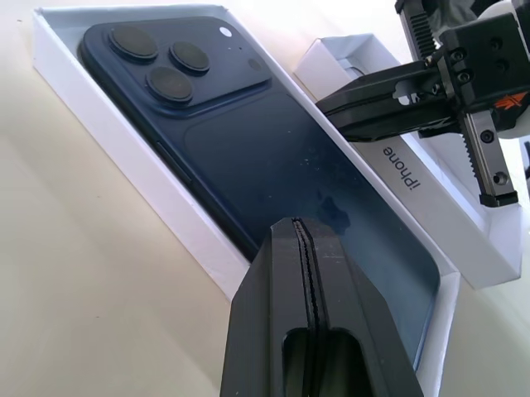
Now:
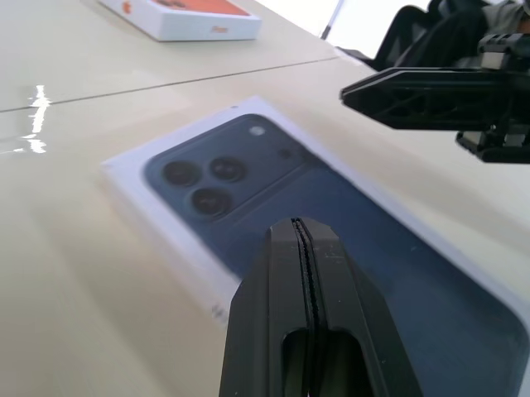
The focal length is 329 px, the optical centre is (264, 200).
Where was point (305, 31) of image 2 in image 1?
out of view
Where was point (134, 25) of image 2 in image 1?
out of view
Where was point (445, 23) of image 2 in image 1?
out of view
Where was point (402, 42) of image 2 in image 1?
out of view
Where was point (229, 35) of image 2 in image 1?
out of view
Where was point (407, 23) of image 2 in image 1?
out of view
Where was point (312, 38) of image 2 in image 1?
out of view
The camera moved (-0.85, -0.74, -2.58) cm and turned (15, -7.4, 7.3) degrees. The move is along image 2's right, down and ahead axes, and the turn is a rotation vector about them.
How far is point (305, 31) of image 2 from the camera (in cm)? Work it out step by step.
Same point in image 1: out of view, so can't triangulate
Depth by eye ≈ 63.5 cm
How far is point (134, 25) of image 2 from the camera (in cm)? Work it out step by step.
Same point in image 1: out of view, so can't triangulate
Depth by eye ≈ 33.5 cm
